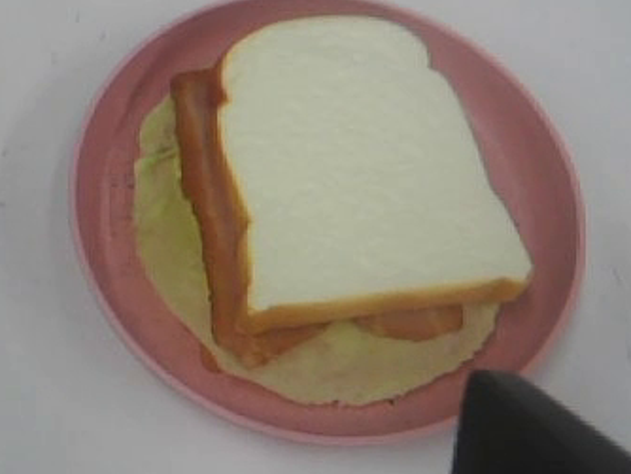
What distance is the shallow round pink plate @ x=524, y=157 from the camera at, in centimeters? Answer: 40.4 cm
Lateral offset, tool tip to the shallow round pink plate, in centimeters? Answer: right by 14.9 cm
